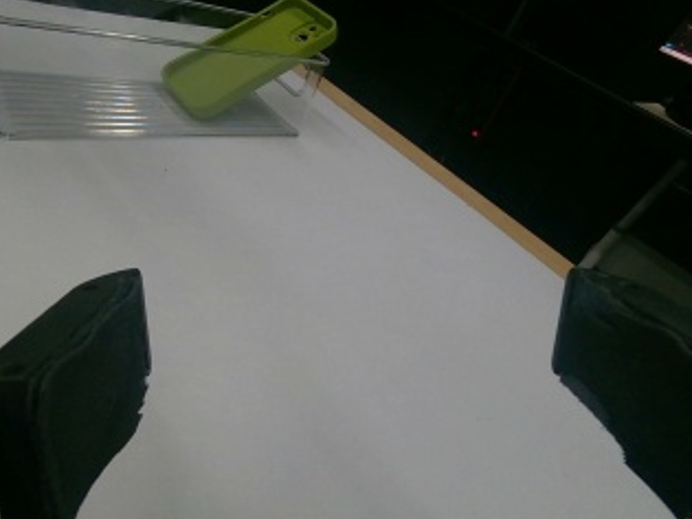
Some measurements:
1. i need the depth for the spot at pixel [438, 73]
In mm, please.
1601
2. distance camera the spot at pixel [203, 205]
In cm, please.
30.7
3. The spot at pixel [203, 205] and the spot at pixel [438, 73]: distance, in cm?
147.1
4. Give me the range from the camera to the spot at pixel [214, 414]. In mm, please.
198
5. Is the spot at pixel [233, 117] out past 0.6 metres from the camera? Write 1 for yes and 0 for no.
0
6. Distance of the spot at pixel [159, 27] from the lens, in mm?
396
